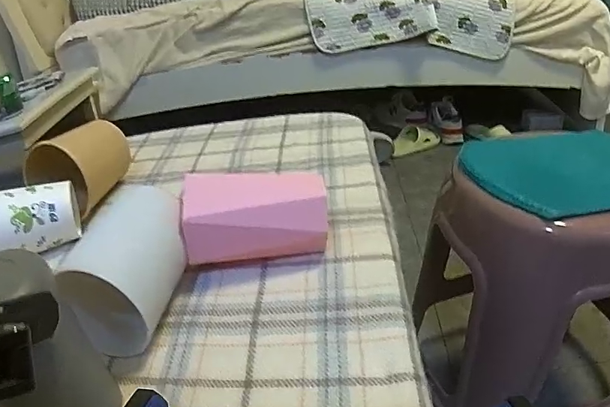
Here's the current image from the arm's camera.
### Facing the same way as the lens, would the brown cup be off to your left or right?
left

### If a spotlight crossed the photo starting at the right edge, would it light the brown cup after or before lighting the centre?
after

